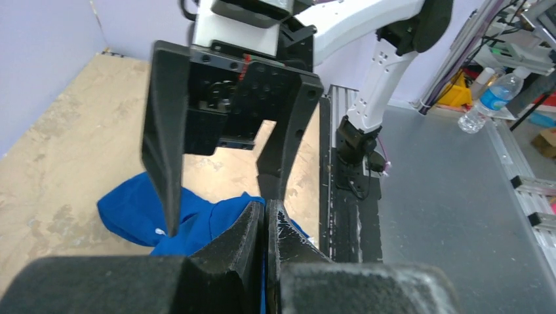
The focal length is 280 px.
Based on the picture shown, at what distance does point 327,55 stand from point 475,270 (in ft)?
1.873

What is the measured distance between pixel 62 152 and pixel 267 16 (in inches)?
26.27

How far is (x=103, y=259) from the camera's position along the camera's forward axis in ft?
0.112

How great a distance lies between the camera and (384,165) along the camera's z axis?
0.715 meters

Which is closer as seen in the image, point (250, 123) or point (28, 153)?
point (250, 123)

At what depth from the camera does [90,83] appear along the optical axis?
30.59 inches

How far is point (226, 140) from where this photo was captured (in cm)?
25.1

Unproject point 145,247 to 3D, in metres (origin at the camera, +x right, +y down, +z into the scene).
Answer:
(-0.259, 0.167, 0.532)

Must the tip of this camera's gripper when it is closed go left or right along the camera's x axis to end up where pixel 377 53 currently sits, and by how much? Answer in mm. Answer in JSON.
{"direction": "right", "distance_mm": 173}

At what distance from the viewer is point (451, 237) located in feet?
2.085

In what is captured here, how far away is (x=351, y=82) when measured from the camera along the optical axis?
90.1 cm

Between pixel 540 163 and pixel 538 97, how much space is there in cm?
58.9

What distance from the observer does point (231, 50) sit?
200 millimetres

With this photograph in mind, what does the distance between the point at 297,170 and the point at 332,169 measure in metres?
0.091

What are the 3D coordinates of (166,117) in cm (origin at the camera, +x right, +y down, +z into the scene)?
(-7.4, -2.7, 18.0)

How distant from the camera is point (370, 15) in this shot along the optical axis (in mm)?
339

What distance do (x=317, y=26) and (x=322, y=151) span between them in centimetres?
46.3

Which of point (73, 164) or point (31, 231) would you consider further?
point (73, 164)

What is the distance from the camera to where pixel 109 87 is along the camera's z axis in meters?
0.779

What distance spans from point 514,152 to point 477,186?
0.220 m

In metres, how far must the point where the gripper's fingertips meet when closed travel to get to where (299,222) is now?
0.480

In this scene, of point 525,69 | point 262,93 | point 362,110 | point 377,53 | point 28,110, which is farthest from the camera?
point 525,69

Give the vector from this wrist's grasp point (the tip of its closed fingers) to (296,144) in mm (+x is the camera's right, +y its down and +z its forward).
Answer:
(19, -37, 78)

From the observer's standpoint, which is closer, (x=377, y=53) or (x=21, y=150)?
(x=377, y=53)

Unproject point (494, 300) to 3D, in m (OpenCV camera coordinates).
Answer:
(0.428, 0.284, 0.561)

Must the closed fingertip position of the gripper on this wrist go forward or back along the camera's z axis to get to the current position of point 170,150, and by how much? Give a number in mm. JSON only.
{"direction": "forward", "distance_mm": 35}

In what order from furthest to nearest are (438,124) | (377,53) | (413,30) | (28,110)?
(438,124)
(28,110)
(377,53)
(413,30)
